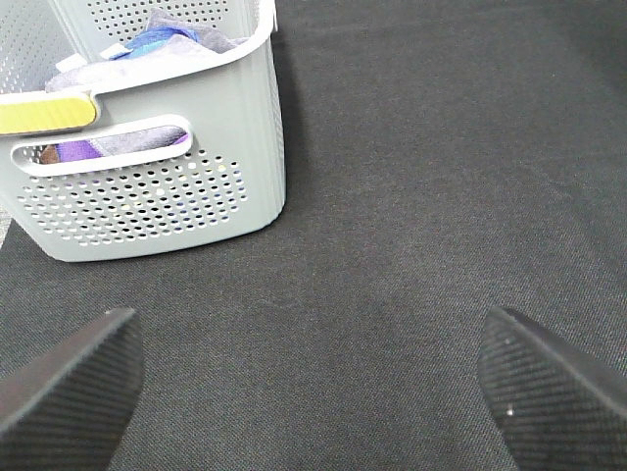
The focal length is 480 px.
> what depth is the surface at column 565, row 335 at
It's about 14.0 inches away.
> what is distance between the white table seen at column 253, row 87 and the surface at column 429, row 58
I can't find the white table in this picture.
